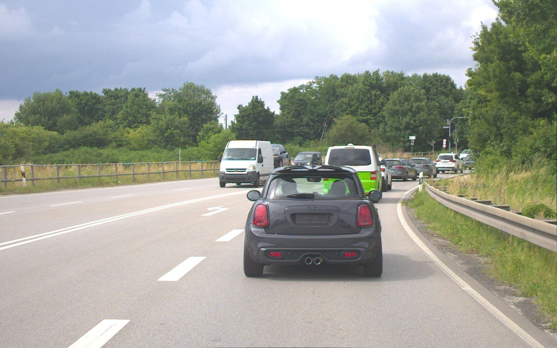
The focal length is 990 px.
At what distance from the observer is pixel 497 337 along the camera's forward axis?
844 centimetres

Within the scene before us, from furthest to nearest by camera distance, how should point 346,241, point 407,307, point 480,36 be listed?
1. point 480,36
2. point 346,241
3. point 407,307

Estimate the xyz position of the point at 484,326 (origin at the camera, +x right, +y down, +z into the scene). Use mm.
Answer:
(1868, 1399, 8953)

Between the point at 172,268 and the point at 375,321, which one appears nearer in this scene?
the point at 375,321

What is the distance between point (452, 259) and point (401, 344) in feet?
22.3

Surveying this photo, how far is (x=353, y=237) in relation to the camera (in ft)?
38.1

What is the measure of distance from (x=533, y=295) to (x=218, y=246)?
752cm

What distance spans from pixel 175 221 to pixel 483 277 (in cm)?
1224

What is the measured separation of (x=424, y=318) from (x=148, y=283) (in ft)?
12.5

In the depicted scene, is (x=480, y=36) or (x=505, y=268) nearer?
(x=505, y=268)

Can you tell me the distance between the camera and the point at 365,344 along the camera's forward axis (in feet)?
26.6

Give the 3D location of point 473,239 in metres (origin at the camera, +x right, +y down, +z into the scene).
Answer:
(3.26, 1.14, 16.45)

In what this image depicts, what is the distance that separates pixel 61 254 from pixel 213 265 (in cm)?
294

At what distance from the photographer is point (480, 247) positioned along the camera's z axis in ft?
52.0

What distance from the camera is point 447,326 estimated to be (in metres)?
9.04

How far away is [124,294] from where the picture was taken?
10.9 metres

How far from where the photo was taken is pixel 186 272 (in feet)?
43.3

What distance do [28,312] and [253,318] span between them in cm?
221

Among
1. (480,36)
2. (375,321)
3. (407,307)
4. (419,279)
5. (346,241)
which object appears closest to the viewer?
(375,321)

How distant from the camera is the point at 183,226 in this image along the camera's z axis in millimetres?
21865

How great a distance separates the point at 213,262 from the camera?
14517 mm

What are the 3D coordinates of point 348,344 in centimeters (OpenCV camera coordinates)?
(59, 141, 809)

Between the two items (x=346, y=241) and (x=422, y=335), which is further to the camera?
(x=346, y=241)
